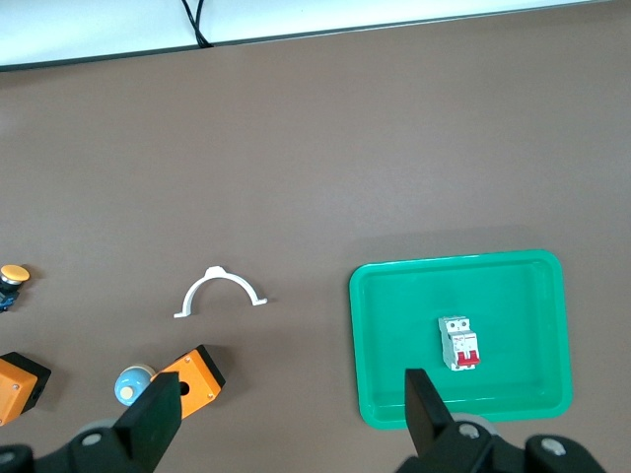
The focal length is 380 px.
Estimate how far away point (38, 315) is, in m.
0.639
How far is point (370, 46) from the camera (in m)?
0.624
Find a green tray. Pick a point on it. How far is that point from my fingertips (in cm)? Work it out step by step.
Where the fingertips would meet: at (292, 376), depth ~ 16.4 cm
Green tray: at (509, 293), depth ~ 61.7 cm
Ahead = object depth - fingertip depth = 61.7 - 16.4 = 45.3 cm
Right of the fingertips ~ 32.2 cm
Down from the fingertips ~ 3.0 cm
Total distance = sqrt(ahead**2 + right**2 + down**2) = sqrt(45.3**2 + 32.2**2 + 3.0**2) = 55.7 cm
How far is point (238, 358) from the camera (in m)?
0.630
